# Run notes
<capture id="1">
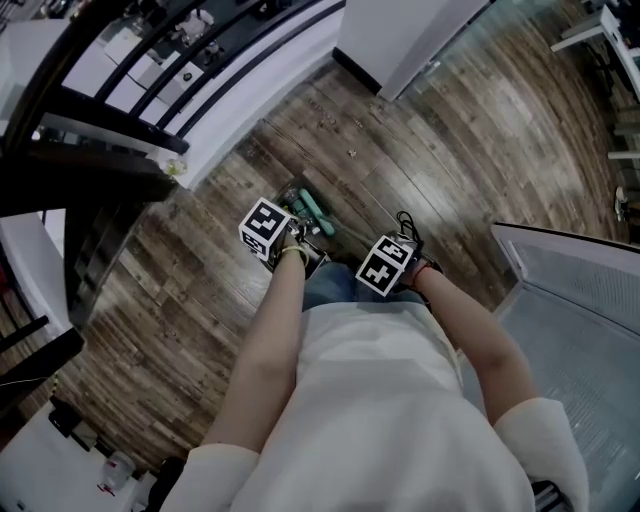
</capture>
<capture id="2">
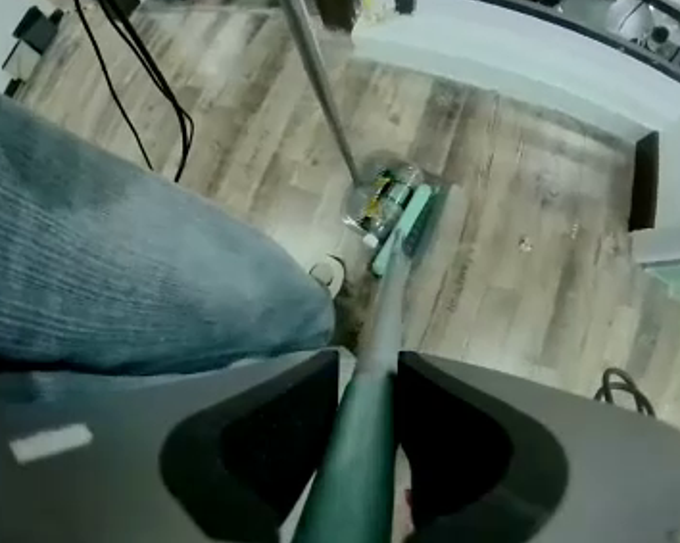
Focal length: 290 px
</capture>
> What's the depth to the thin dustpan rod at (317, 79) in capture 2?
11.3 inches
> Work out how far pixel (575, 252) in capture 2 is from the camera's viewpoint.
27.6 inches
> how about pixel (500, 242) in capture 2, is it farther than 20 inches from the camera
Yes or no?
yes
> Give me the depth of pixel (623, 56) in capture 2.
21.5 inches
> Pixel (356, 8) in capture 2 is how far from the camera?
28.5 inches
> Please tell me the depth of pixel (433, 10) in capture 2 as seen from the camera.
27.2 inches
